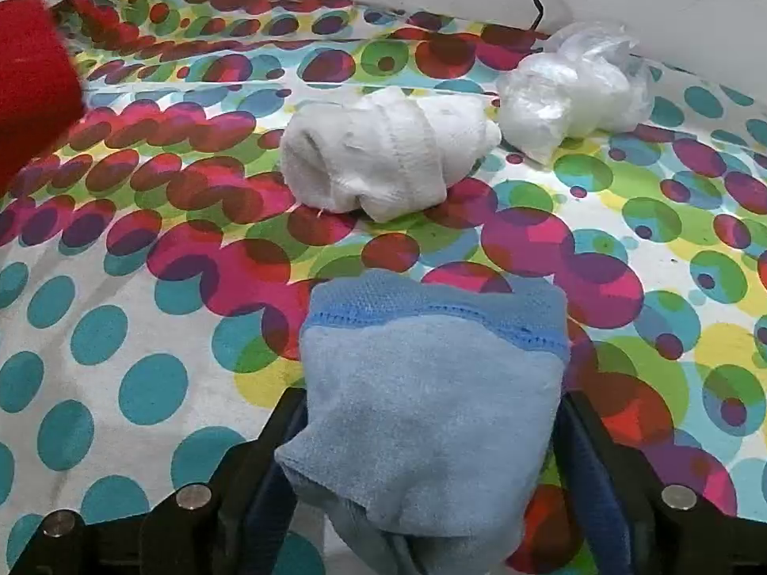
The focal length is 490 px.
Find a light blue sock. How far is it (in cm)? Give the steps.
Location: (434, 385)
Opposite edges: (307, 401), (545, 451)
Size in pixels = sqrt((545 - 307)^2 + (451 - 401)^2) = 243 px
Physical size: about 4.8 cm
Depth = focal length * physical size / size in pixels = 490 * 4.8 / 243 = 9.7 cm
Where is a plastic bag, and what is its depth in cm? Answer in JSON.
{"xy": [584, 85], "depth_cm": 17.5}
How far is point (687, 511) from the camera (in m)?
0.069
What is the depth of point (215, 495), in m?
0.073
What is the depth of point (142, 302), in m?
0.146
